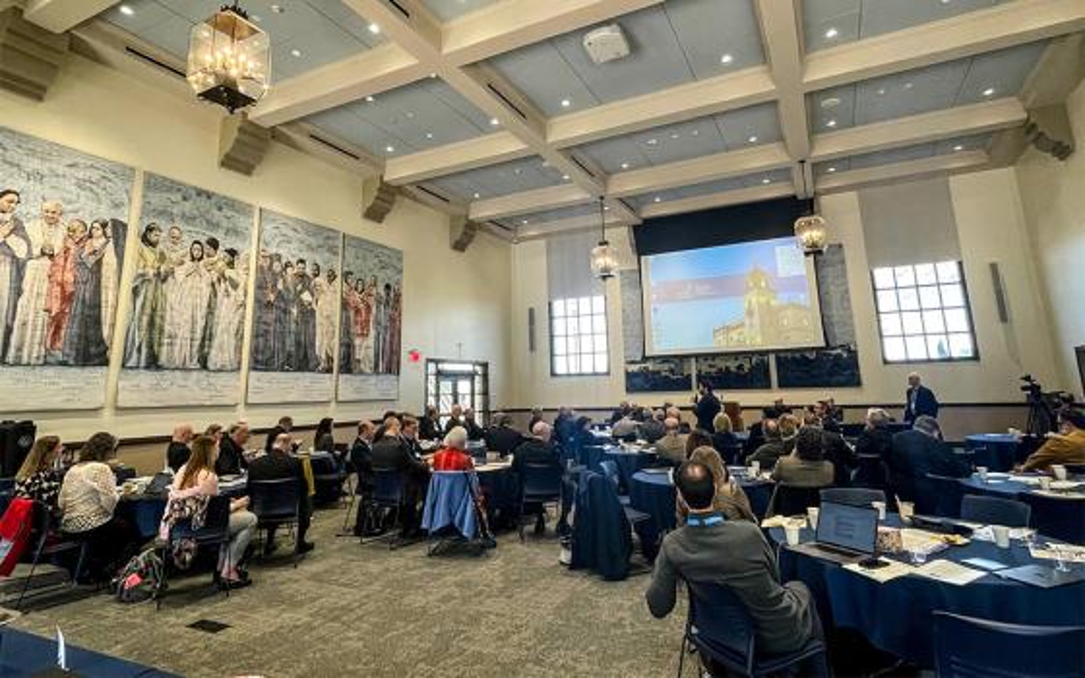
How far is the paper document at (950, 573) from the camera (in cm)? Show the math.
Opposite edges: (920, 566), (979, 579)
Actual size ≈ 26.1 cm
Size in pixels = √((979 - 920)² + (579 - 566)²) = 60 px
Focal length ≈ 510 px
Depth = focal length × actual size / size in pixels = 510 × 26.1 / 60 = 221.8 cm
